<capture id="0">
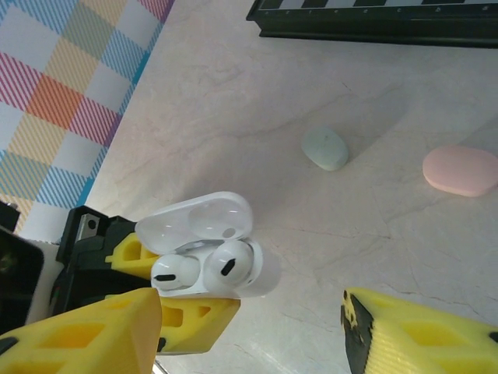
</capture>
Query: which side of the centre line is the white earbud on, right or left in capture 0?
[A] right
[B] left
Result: [B]
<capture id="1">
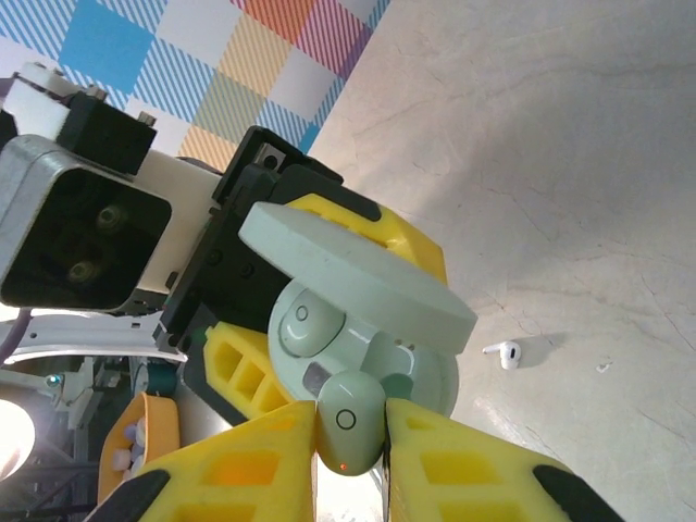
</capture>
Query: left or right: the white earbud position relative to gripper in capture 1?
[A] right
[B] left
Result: [A]
